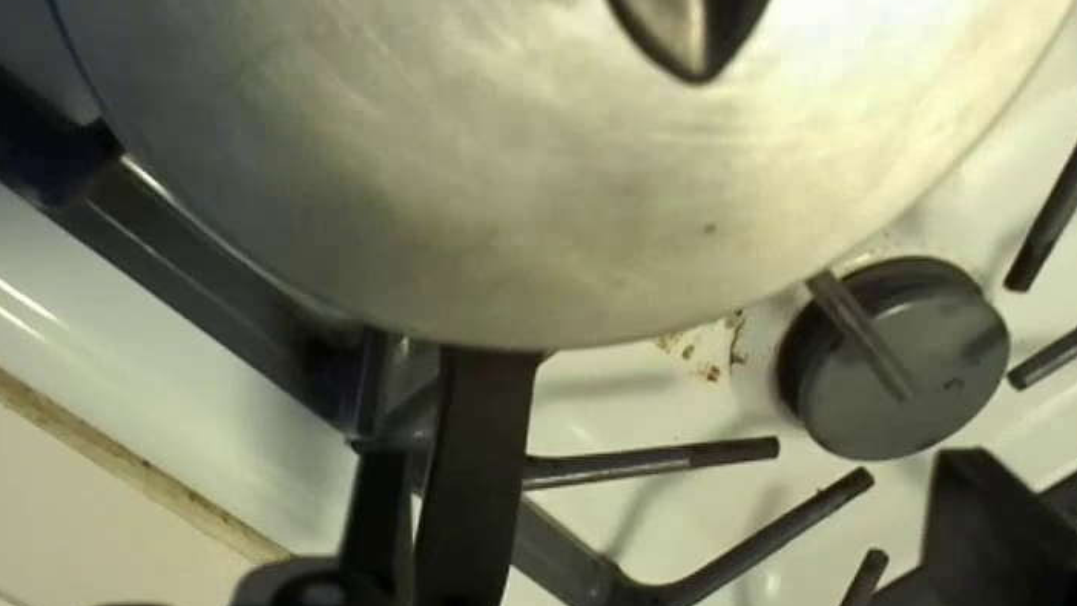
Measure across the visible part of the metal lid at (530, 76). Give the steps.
True size: about 13.7 cm
Opposite edges: (88, 76), (1024, 76)
Size in the image = 1024 - 88 = 936 px
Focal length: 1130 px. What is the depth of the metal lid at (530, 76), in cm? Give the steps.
Distance = focal length * true size / size in the image = 1130 * 13.7 / 936 = 16.5 cm
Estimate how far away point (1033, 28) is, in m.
0.164
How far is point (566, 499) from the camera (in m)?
0.373
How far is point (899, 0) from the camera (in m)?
0.157
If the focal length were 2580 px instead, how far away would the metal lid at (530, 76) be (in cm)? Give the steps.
Distance = focal length * true size / size in the image = 2580 * 13.7 / 936 = 37.8 cm
